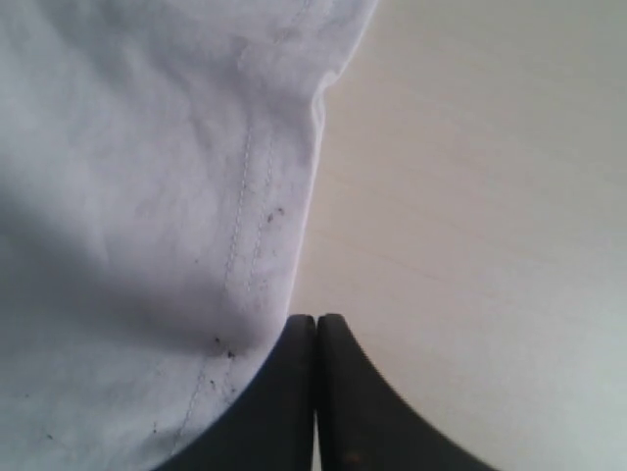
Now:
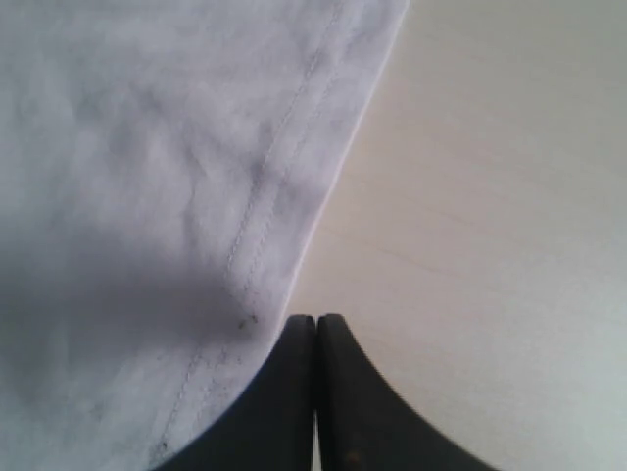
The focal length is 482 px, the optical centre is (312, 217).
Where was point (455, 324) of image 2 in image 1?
[452, 328]
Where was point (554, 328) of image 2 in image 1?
[551, 333]
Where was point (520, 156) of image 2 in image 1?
[519, 160]
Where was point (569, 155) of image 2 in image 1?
[568, 159]
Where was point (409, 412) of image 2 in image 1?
on the gripper
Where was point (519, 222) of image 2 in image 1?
[517, 226]
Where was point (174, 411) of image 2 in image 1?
[168, 416]
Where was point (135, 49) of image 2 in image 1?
[131, 48]
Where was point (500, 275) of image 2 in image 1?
[498, 279]
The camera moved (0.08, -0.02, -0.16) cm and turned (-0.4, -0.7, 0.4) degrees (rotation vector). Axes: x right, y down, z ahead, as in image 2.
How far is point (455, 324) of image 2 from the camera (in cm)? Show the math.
Same point in image 1: (452, 328)
Lens distortion: small
With the camera's turn undone = (452, 328) rotated by (0.4, 0.7, -0.4) degrees = (459, 324)
Shift in x = 459 - 455 = 4 px, too small to triangulate
Depth by eye ≈ 14.9 cm
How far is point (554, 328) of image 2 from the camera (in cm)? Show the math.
Same point in image 1: (551, 333)
Lens distortion: small
With the camera's turn undone = (551, 333) rotated by (0.4, 0.7, -0.4) degrees = (559, 328)
Shift in x = 559 - 554 = 5 px, too small to triangulate
Depth by eye ≈ 15.3 cm
